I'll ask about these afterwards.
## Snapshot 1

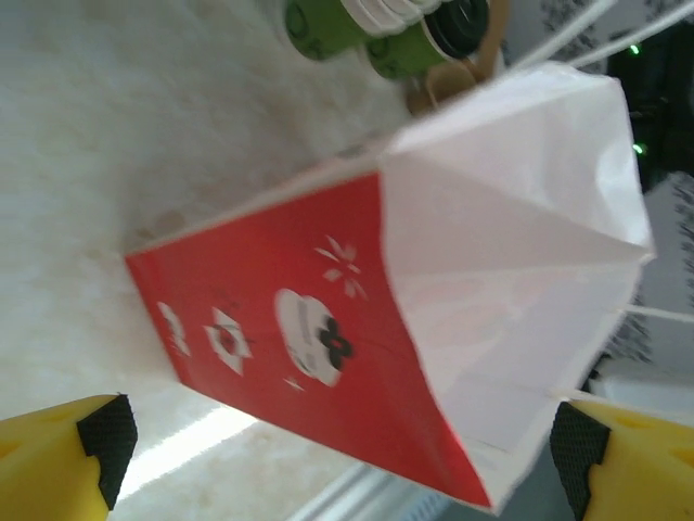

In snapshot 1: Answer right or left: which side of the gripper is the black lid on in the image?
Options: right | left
right

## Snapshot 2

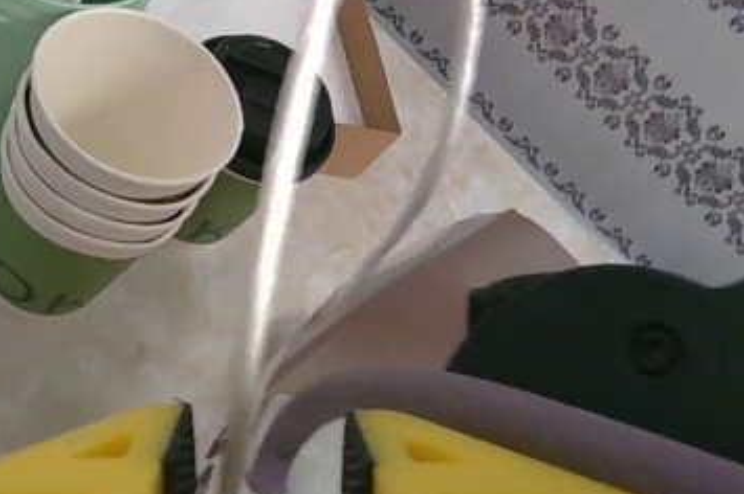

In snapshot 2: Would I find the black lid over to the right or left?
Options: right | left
left

